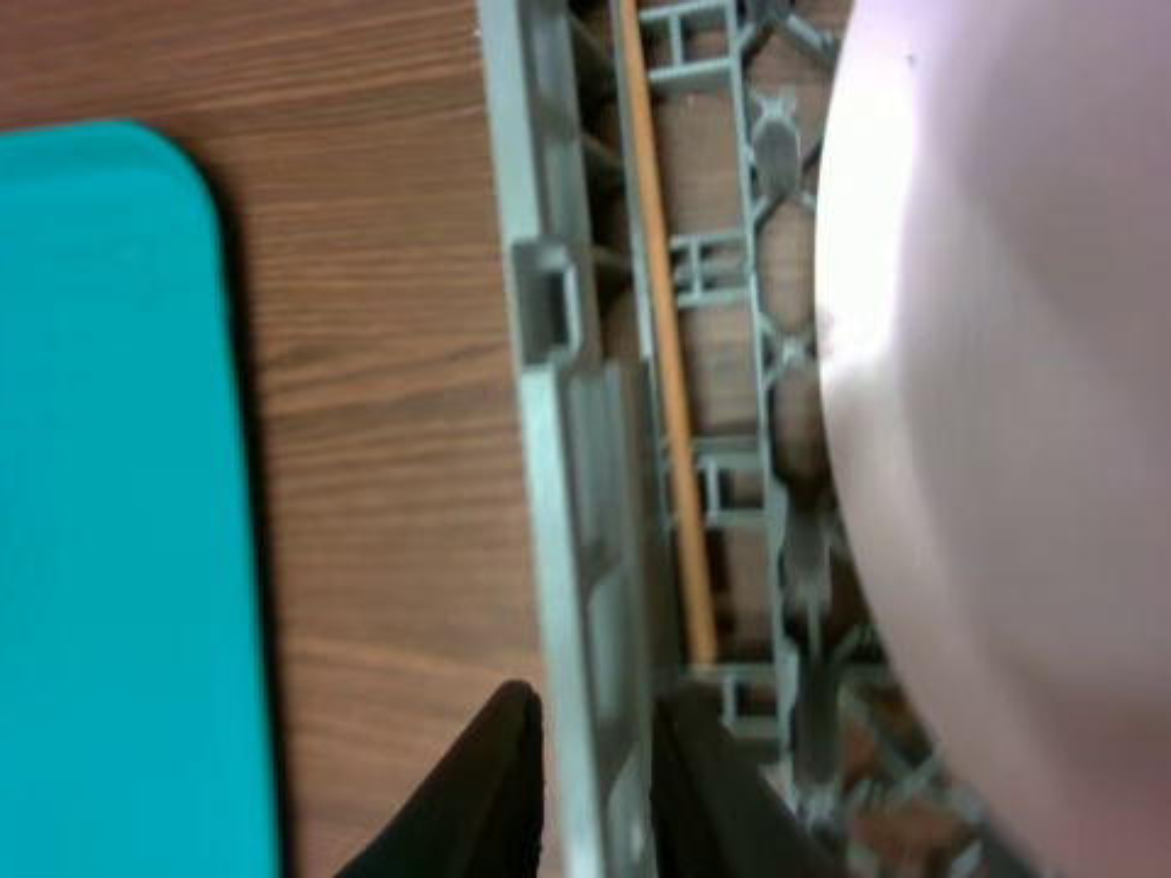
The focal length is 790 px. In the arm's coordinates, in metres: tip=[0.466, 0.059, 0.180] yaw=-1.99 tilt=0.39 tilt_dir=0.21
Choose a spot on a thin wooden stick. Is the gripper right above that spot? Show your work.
Thin wooden stick: pixel (672, 374)
Spot straight below the gripper: (718, 486)
Error right in the image ≈ -0.014 m
Error up in the image ≈ 0.036 m
Image right, in the arm's axes = (cos(yaw), sin(yaw)) = (cos(-1.99), sin(-1.99)) = (-0.407, -0.913)
Image up, in the arm's axes = (-sin(yaw), cos(yaw)) = (0.913, -0.407)
Move = error right × image right + error up × image up = -0.014 × (-0.407, -0.913) + 0.036 × (0.913, -0.407) = (0.039, -0.002) m
New position = tip + move = (0.466, 0.059) + (0.039, -0.002) = (0.505, 0.057) m
Distance to move = √(0.039² + (-0.002)²) = 0.039 m
Lined up (within 0.02 m)? 0.039 ≥ 0.02, so no
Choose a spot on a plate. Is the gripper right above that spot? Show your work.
Plate: pixel (1111, 440)
Spot straight below the gripper: (718, 486)
Error right in the image ≈ 0.109 m
Error up in the image ≈ 0.020 m
Image right, in the arm's axes = (cos(yaw), sin(yaw)) = (cos(-1.99), sin(-1.99)) = (-0.407, -0.913)
Image up, in the arm's axes = (-sin(yaw), cos(yaw)) = (0.913, -0.407)
Move = error right × image right + error up × image up = 0.109 × (-0.407, -0.913) + 0.020 × (0.913, -0.407) = (-0.026, -0.108) m
New position = tip + move = (0.466, 0.059) + (-0.026, -0.108) = (0.440, -0.049) m
Distance to move = √((-0.026)² + (-0.108)²) = 0.111 m
Lined up (within 0.02 m)? 0.111 ≥ 0.02, so no
